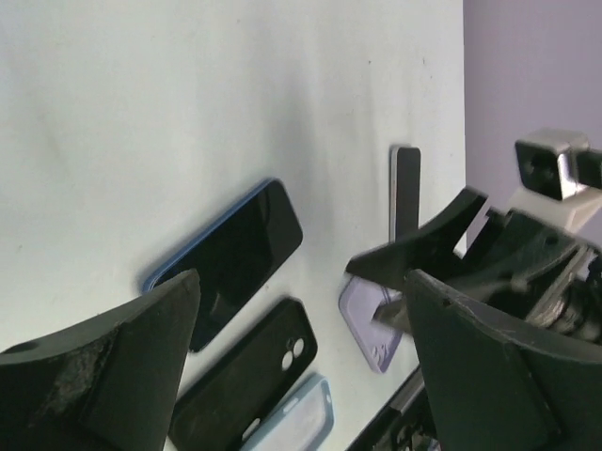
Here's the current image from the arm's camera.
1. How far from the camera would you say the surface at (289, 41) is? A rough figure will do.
0.32 m
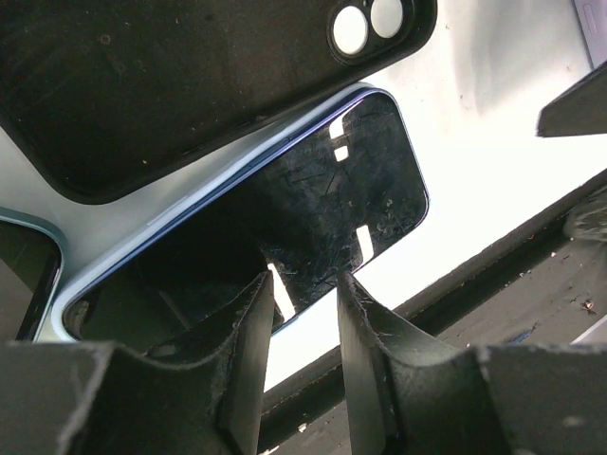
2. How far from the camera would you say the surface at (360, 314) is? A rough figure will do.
0.10 m
